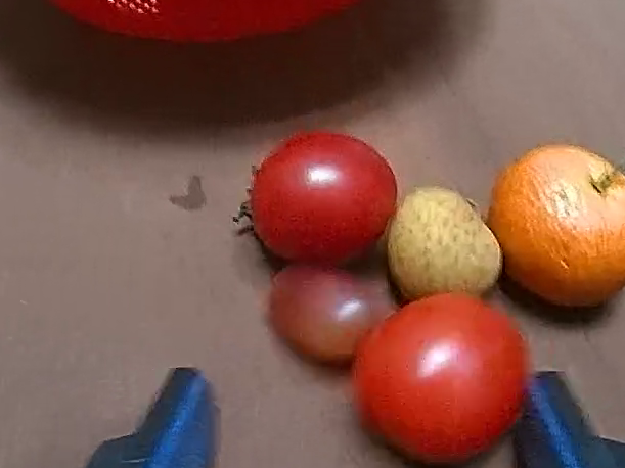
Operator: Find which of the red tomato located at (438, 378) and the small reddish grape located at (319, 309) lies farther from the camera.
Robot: small reddish grape
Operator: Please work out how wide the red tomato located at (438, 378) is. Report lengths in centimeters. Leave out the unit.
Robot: 3.2
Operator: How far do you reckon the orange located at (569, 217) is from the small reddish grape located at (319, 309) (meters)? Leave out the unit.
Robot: 0.058
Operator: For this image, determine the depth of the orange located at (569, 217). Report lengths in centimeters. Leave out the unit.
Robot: 13.4
